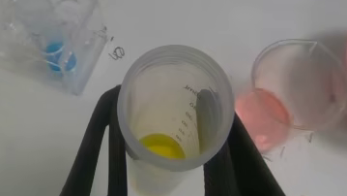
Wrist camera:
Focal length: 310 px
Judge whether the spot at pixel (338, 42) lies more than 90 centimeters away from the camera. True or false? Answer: False
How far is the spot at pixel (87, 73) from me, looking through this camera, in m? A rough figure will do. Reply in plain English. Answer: From where the picture was taken, the spot at pixel (87, 73) is about 0.36 meters away.
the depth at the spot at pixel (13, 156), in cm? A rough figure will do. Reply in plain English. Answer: The range from the camera to the spot at pixel (13, 156) is 32 centimeters.
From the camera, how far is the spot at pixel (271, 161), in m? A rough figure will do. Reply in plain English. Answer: The camera sees the spot at pixel (271, 161) at a depth of 0.34 meters.
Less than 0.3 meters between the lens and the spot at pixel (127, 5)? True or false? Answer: False
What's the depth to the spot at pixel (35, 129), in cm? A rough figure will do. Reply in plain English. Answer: Relative to the camera, the spot at pixel (35, 129) sits at a depth of 33 centimeters.
